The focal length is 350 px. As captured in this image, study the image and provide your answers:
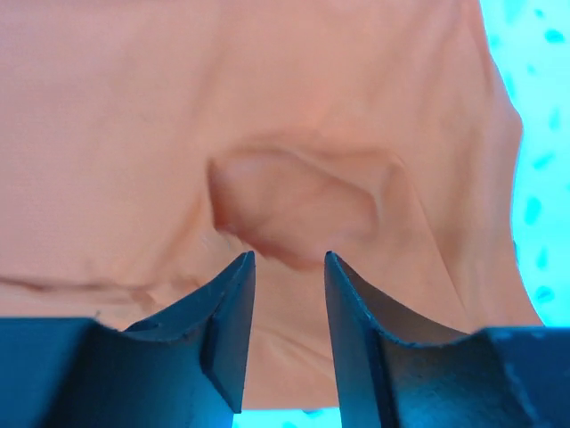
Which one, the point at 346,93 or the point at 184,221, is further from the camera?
the point at 184,221

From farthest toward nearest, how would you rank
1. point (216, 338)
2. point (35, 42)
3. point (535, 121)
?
point (35, 42) > point (535, 121) > point (216, 338)

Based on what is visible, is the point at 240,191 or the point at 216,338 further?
the point at 240,191

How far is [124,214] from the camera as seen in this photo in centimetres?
24.1

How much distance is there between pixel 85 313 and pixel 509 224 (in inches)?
11.79

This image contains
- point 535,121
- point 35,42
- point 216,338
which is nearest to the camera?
point 216,338

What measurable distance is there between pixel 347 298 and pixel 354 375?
20mm

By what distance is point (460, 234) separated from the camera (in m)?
0.223

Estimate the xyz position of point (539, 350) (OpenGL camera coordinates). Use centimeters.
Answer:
(2.3, -1.2, -3.2)

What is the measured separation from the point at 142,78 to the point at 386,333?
22.8cm

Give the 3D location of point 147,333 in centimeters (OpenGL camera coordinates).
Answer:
(-2.8, -2.2, -6.6)

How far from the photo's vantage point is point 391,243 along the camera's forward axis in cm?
22.8

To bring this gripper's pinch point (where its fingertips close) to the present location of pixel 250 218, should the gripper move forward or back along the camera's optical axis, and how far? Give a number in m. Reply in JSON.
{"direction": "forward", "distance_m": 0.084}

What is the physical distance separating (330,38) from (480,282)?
0.181m

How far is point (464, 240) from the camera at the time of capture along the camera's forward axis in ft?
0.732

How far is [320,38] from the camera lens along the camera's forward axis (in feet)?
0.700

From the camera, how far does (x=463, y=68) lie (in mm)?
208

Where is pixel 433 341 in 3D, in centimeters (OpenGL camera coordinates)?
(1.7, -1.4, -4.1)

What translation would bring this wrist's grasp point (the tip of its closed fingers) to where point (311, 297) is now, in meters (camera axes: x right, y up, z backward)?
(0.014, -0.035, -0.088)

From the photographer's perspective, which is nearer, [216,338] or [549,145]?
[216,338]

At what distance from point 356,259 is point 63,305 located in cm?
21.6

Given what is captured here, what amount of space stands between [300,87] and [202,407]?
19.3cm

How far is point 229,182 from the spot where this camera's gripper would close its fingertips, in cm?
10.1

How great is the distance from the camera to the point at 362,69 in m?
0.214

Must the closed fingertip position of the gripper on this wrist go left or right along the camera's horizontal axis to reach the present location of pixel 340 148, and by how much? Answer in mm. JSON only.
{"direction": "right", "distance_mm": 32}

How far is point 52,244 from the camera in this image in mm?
250

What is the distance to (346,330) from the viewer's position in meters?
0.093
